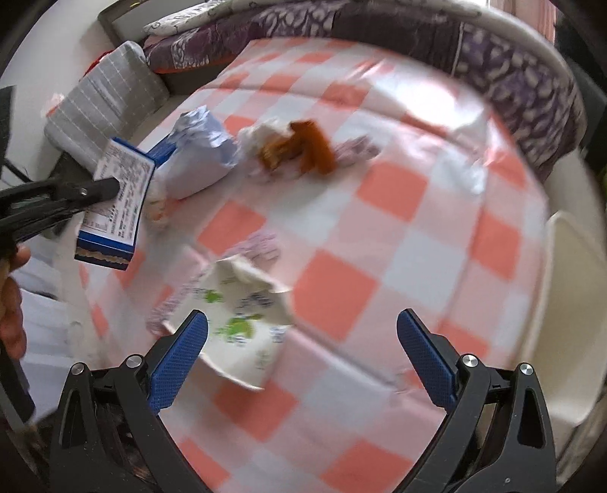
<question>From the camera, how far is the spot at pixel column 218, row 254 in millimeters? Tell me briefly.</question>
<answer>Looks like 213 millimeters.</answer>
<question>From the camera, how far is the spot at pixel column 447, row 146 in millimeters? Tell me briefly.</question>
<answer>Looks like 208 millimeters.</answer>
<question>From the camera, how far is the spot at pixel column 270, row 57 in millimeters? Tell me briefly.</question>
<answer>Looks like 366 millimeters.</answer>
<question>From the camera, how far is the spot at pixel column 186, row 349 in millimeters? Tell me briefly.</question>
<answer>Looks like 84 millimeters.</answer>
